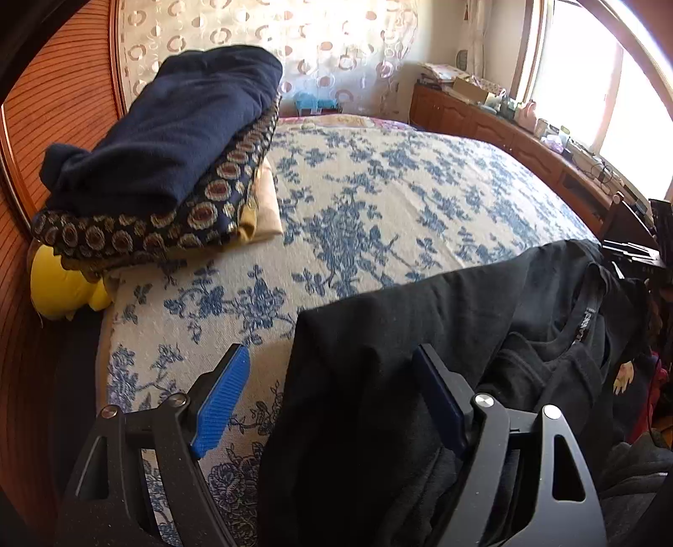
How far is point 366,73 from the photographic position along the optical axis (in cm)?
148.8

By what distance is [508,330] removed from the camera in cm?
13.3

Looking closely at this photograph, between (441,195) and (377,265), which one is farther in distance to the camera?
(441,195)

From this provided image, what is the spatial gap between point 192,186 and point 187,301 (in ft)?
0.23

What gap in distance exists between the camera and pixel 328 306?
128mm

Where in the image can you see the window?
[589,76]

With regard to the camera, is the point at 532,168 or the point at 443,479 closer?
the point at 443,479

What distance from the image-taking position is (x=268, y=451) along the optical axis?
0.307 ft

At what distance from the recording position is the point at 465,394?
0.07 meters

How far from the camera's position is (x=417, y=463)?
0.09 meters

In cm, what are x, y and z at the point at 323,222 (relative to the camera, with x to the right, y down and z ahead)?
(-0.6, -4.7, 19.8)

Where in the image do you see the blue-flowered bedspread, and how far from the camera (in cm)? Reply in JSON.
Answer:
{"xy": [379, 189], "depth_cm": 23.8}

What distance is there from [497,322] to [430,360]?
2.56 inches

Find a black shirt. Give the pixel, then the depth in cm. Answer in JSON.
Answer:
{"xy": [421, 337], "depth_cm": 12.1}

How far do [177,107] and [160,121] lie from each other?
0.02 m

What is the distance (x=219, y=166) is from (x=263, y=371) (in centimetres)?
11.7

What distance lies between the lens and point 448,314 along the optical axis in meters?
0.13

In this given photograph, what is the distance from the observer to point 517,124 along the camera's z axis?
1134 mm

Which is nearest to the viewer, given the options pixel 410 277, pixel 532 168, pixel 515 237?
pixel 410 277

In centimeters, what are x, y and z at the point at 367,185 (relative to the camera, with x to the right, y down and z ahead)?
(3.6, -9.6, 24.1)
